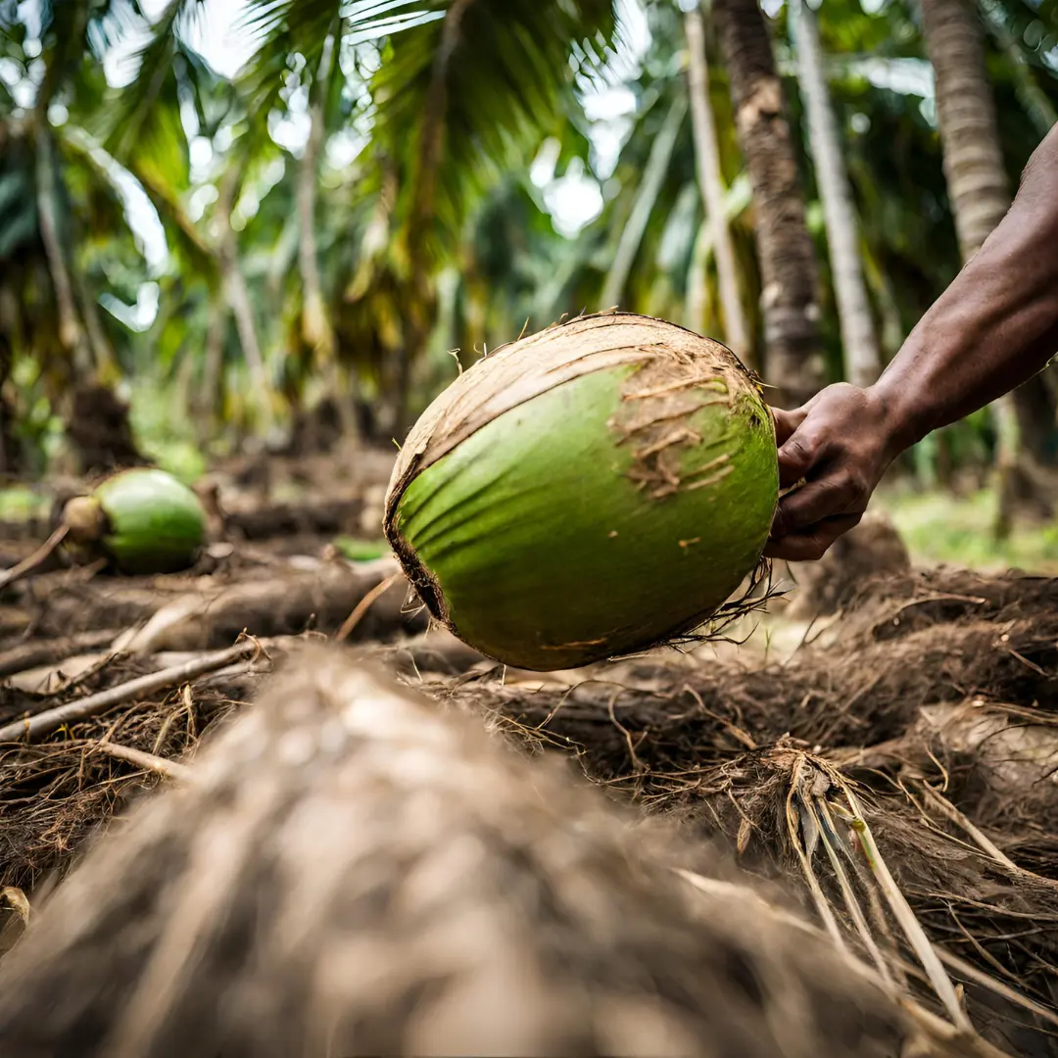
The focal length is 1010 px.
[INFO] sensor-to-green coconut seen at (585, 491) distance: 567 millimetres.
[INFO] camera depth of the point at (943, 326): 641 millimetres.
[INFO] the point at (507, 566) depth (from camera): 583 millimetres.
